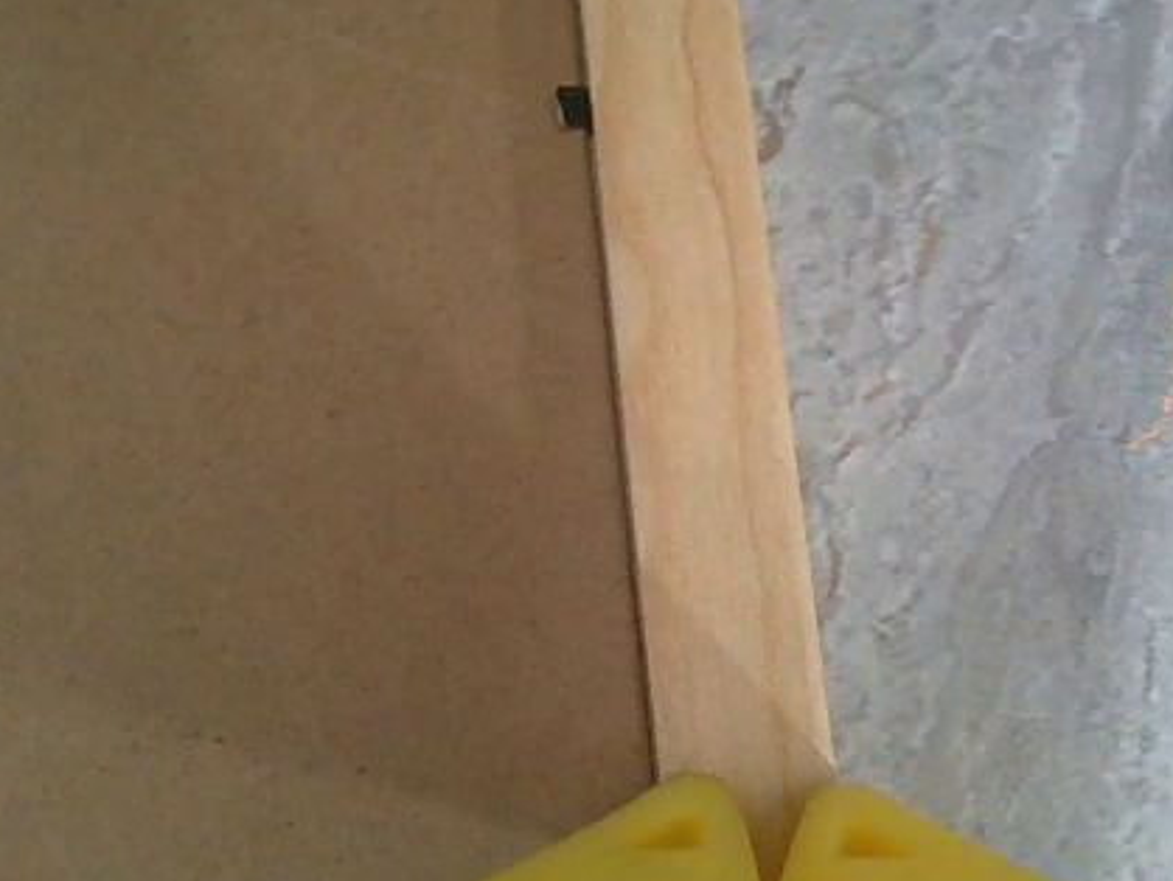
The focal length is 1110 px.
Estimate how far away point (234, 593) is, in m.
0.11
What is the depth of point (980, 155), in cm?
11.8
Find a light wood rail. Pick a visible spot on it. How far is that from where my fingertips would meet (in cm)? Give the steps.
Where the fingertips would meet: pixel (767, 856), depth ≈ 9.3 cm
Light wood rail: pixel (686, 329), depth ≈ 10.7 cm
Ahead = object depth - fingertip depth = 10.7 - 9.3 = 1.4 cm
Right of the fingertips ≈ -0.8 cm
Down from the fingertips ≈ -4.6 cm
Straight-line distance = √(ahead² + right² + down²) = √(1.4² + (-0.8)² + (-4.6)²) = 4.9 cm
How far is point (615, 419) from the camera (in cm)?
11.1
